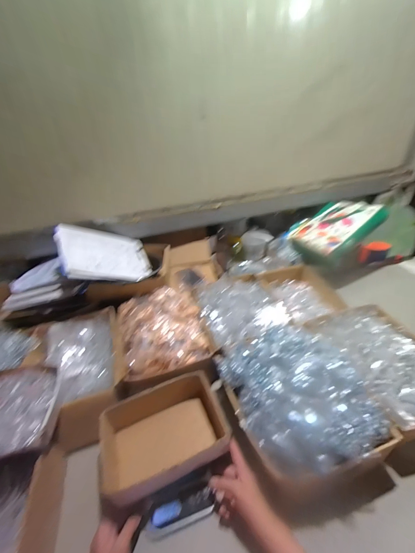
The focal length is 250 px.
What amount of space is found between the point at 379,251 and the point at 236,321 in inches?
32.07

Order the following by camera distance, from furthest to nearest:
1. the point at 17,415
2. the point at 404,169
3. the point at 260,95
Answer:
the point at 404,169 → the point at 260,95 → the point at 17,415

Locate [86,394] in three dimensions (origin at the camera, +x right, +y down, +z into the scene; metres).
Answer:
(-0.316, 0.306, 0.641)

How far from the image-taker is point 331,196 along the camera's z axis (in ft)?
3.79

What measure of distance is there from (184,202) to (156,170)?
17.4cm

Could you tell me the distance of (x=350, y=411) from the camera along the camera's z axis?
477mm

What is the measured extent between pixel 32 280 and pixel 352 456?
3.323 feet

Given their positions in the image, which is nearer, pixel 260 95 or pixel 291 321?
pixel 291 321

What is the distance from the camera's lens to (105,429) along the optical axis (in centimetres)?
57.1

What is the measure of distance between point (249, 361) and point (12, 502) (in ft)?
1.76

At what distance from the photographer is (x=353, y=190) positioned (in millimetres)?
1168

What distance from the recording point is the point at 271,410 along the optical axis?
50.0 centimetres

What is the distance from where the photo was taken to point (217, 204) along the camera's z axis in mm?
984

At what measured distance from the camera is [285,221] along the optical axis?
1.42 meters

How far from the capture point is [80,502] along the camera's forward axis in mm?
671

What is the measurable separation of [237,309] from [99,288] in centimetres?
45.9

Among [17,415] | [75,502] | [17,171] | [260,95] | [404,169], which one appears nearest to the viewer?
[17,415]

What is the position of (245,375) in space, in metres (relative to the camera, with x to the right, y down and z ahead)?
(0.087, 0.226, 0.559)

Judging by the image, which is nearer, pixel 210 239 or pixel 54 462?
pixel 54 462

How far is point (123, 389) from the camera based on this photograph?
61.9 centimetres

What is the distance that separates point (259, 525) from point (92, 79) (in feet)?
3.61

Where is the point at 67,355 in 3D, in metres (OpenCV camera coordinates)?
(-0.404, 0.227, 0.712)

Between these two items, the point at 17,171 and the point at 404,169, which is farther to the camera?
the point at 404,169
